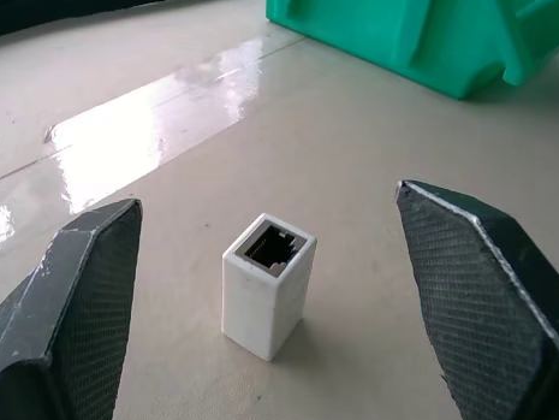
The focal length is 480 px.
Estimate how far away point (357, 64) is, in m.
0.297
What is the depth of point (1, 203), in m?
0.190
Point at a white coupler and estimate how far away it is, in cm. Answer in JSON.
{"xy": [268, 287], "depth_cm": 12.0}
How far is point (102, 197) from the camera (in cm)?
19.3
